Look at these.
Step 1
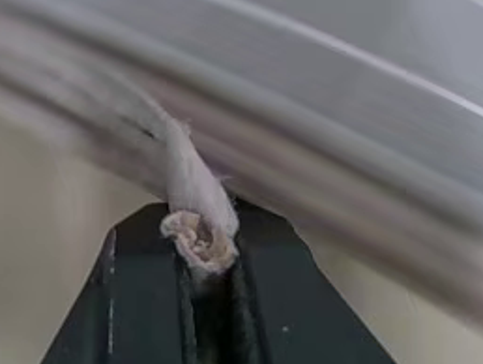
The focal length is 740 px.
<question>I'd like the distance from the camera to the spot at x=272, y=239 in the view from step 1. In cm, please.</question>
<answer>7.9</answer>
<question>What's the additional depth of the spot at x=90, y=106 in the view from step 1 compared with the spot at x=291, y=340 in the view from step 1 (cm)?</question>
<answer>2.3</answer>
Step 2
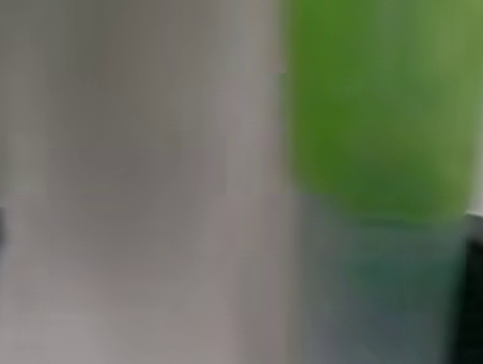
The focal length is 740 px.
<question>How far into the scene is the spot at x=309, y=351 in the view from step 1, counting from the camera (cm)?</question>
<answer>6.7</answer>
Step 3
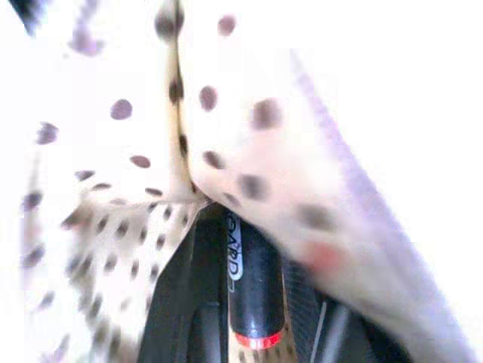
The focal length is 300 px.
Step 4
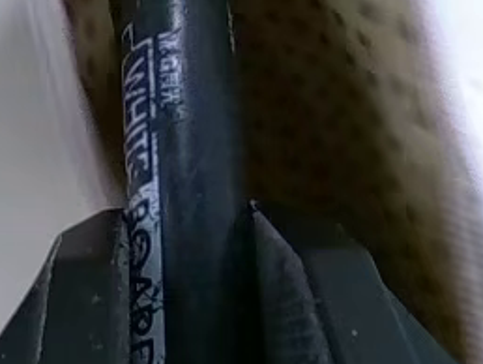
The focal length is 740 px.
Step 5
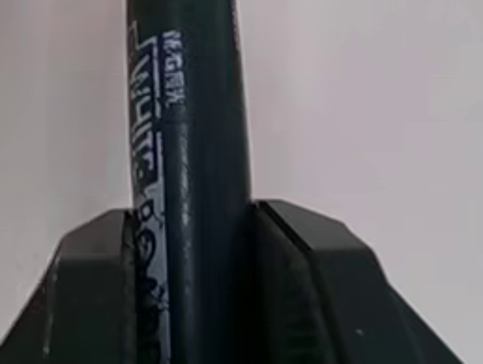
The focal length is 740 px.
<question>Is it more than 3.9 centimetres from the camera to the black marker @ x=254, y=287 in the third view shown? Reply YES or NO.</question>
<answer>YES</answer>
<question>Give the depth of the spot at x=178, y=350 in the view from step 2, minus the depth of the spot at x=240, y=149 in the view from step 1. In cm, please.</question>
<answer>2.3</answer>
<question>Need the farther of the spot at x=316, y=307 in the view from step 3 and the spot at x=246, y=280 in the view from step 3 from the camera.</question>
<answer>spot at x=246, y=280 in the view from step 3</answer>
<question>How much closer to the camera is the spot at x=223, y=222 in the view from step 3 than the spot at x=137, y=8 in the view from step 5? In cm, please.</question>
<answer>3.0</answer>
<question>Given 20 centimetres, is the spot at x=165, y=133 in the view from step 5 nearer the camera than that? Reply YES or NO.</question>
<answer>YES</answer>
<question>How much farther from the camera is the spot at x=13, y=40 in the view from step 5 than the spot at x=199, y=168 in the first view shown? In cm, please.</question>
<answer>4.7</answer>
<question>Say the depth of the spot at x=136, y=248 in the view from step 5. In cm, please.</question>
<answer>9.1</answer>
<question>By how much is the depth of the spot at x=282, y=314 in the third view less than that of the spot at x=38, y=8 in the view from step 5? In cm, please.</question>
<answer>3.6</answer>
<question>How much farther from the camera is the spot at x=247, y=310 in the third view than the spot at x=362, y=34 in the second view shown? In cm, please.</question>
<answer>2.4</answer>
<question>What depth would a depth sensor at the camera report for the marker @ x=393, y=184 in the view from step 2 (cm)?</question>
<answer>7.6</answer>
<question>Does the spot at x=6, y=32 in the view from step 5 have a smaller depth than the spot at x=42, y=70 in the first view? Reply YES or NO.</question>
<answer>NO</answer>
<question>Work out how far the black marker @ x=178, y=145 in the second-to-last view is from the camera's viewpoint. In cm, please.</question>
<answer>9.9</answer>
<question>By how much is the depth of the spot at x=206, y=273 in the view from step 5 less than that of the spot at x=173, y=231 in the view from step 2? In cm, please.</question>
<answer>2.2</answer>
